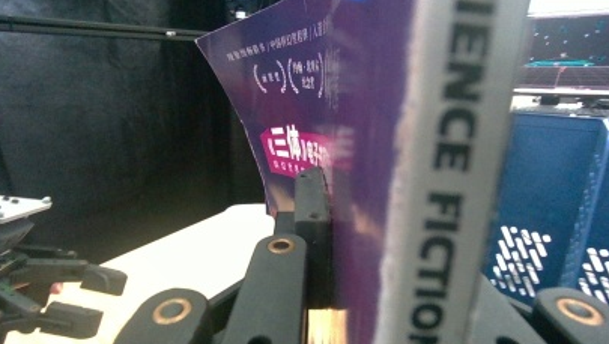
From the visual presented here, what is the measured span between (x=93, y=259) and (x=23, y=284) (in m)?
1.048

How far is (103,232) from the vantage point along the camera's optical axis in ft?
3.947

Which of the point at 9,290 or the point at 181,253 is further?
the point at 181,253

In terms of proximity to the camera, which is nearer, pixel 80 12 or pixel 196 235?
pixel 196 235

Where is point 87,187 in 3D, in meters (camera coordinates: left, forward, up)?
(0.756, 1.146, -0.053)

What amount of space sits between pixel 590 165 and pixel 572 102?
145.2 centimetres

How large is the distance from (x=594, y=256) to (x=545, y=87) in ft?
4.897

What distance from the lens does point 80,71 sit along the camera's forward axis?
1.072m

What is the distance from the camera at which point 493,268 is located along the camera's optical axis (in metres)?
0.399

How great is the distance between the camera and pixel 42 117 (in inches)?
40.32

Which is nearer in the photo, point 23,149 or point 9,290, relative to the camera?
point 9,290

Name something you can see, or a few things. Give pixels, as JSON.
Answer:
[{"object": "book", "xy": [450, 181]}, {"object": "purple cover", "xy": [322, 107]}]

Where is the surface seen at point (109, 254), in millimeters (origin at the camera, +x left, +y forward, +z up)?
(733, 1228, -311)

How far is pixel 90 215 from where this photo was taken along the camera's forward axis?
3.828 ft

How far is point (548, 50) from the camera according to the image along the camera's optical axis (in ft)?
4.815

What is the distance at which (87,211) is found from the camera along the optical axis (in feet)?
3.794

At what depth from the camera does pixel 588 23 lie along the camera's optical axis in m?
1.378

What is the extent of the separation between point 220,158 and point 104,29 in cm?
69.6
